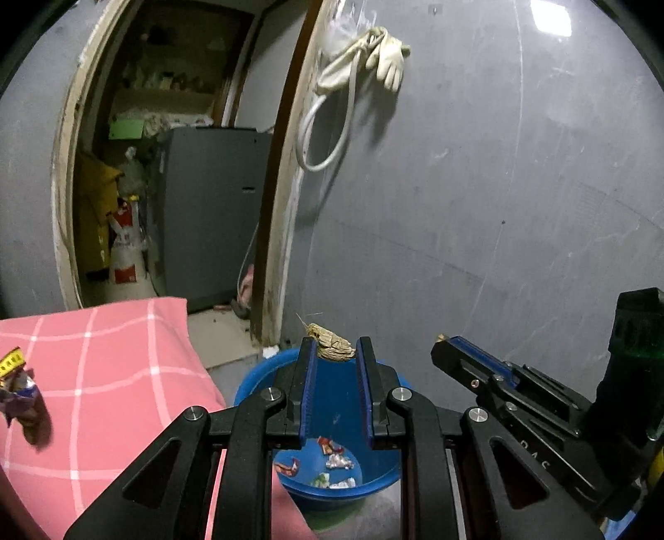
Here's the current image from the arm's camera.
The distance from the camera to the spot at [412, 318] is 67.5 centimetres.
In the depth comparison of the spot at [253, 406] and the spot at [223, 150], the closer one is the spot at [253, 406].
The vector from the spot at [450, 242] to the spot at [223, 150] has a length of 92.8 centimetres.
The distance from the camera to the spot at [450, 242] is 57.0 centimetres.
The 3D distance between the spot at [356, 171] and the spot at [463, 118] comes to 36.9 centimetres.
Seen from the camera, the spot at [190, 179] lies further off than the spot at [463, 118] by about 36.4 centimetres.
